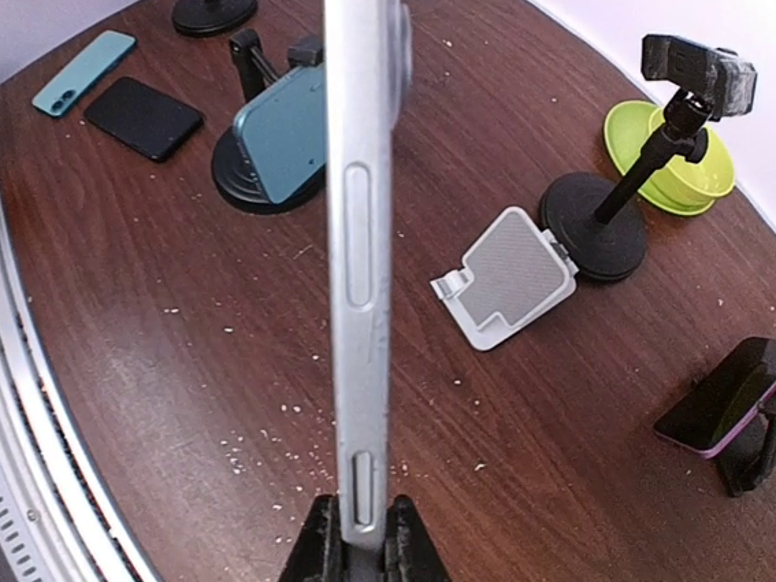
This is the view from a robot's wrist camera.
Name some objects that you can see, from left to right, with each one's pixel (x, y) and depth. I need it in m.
1. blue smartphone: [110, 48], 0.492 m
2. black smartphone: [151, 122], 0.435 m
3. black phone stand: [233, 173], 0.396 m
4. blue smartphone: [281, 130], 0.252 m
5. white phone stand: [515, 273], 0.300 m
6. black camera stand: [596, 219], 0.376 m
7. black phone stand: [596, 218], 0.375 m
8. yellow-green plate: [626, 129], 0.437 m
9. yellow-green bowl: [684, 182], 0.354 m

